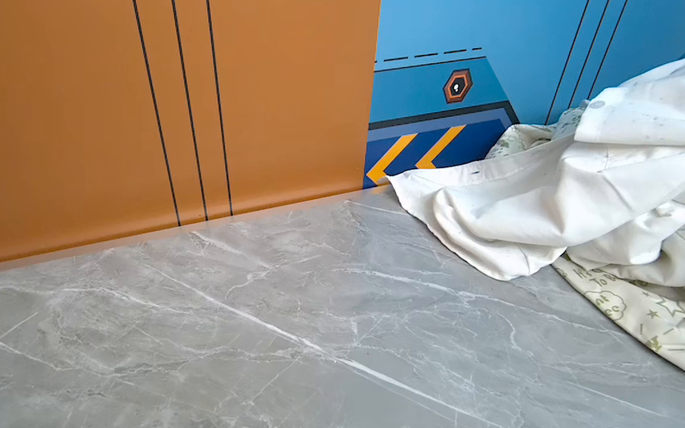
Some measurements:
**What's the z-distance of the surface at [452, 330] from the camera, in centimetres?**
39 cm

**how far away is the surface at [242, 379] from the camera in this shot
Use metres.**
0.33 m

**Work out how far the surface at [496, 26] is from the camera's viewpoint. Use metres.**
0.60 m

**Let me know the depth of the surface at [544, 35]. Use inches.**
25 in

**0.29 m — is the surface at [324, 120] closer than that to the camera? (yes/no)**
no

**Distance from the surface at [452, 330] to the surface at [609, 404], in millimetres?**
123 mm

